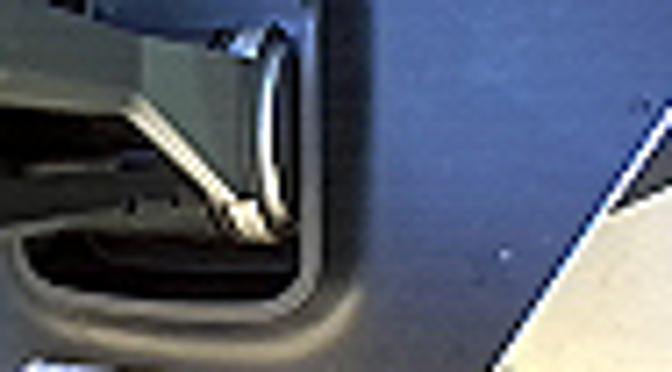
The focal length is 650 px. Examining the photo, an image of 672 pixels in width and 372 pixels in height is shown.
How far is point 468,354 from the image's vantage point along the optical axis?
37.9 cm

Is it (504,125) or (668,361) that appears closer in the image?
(504,125)

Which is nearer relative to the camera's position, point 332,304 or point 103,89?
point 103,89

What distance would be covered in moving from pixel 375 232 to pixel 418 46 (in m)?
0.113

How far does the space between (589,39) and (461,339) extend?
0.185 m

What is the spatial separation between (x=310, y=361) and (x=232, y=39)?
0.195 metres

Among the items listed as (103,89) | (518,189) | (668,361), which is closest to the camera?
(103,89)

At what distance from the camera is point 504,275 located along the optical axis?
377 mm

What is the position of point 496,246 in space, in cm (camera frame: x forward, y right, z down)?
(37.7, 8.9, 3.4)

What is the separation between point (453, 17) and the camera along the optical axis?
15.11 inches

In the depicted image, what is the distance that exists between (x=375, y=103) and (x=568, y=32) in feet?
0.380

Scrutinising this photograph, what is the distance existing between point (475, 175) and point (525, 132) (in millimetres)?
37

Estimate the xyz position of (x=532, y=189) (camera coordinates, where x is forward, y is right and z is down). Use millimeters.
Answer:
(376, 109, 1)

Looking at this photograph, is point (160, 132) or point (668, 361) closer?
point (160, 132)

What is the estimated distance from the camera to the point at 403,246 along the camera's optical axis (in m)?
0.383

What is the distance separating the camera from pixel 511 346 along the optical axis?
0.379 metres

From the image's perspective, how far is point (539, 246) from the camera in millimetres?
375

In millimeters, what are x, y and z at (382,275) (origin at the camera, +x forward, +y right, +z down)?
(384, 26, 52)

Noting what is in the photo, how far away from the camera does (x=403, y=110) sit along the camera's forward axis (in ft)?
1.260

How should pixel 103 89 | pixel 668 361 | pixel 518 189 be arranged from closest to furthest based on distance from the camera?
pixel 103 89 < pixel 518 189 < pixel 668 361

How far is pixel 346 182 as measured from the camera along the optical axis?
1.266ft

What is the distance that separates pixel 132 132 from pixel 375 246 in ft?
0.542

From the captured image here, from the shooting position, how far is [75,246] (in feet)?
1.445
